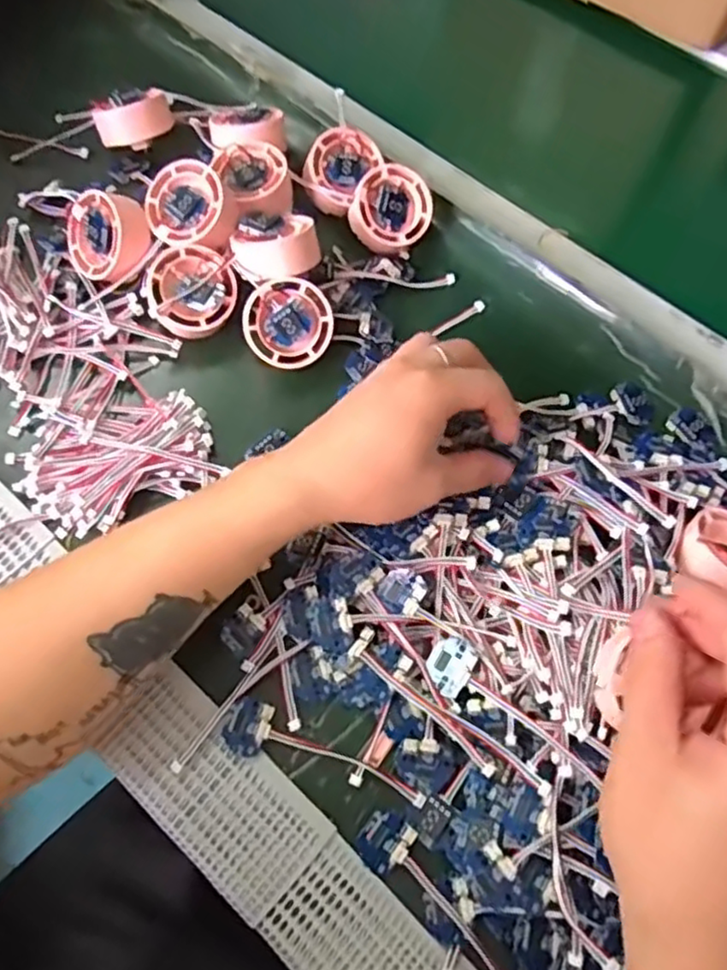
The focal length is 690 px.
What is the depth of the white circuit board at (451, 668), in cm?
34.7
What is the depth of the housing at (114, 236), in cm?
44.3
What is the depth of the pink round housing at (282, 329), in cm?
42.9
